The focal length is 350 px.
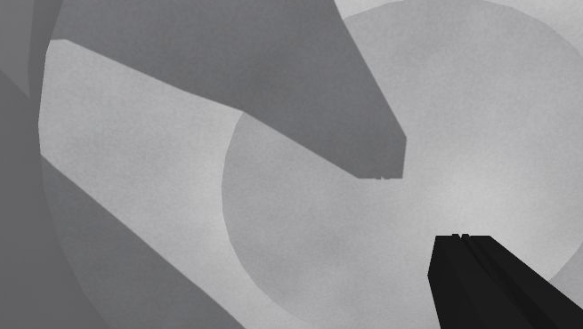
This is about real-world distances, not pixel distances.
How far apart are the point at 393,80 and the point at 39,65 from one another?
0.303 feet

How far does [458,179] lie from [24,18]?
12.2 centimetres

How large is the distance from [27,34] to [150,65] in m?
0.04

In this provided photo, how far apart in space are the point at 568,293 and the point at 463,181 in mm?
57

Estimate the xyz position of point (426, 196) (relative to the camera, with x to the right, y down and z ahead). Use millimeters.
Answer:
(40, 9, 103)

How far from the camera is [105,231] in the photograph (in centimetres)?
9.8

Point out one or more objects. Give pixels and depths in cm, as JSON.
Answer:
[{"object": "plate", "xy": [355, 142], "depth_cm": 9.6}]

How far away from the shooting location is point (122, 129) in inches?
3.42

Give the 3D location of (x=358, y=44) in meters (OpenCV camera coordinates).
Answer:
(0.016, -0.030, 0.086)

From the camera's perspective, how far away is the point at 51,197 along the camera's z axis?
91mm

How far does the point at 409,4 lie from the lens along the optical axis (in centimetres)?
8.2

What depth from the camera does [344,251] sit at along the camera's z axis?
0.11m

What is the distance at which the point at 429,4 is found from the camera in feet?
0.27

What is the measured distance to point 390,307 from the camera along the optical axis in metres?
0.12

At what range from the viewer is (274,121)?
0.309 ft
